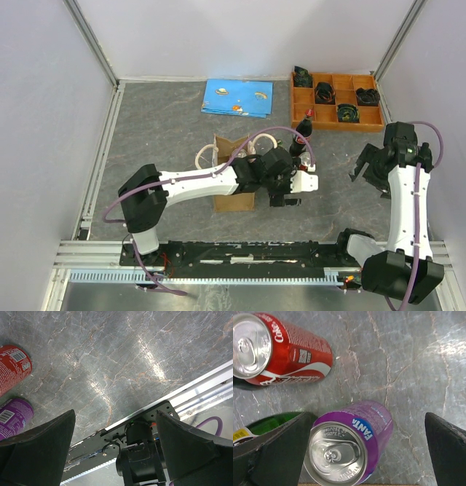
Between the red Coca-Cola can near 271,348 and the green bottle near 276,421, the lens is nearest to the red Coca-Cola can.
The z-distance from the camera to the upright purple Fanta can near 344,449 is fifteen centimetres.
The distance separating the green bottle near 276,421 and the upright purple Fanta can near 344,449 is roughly eleven centimetres.
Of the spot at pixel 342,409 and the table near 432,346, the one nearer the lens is the spot at pixel 342,409.
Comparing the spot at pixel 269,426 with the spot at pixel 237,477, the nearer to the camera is the spot at pixel 237,477.
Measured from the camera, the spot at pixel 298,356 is nineteen centimetres away.
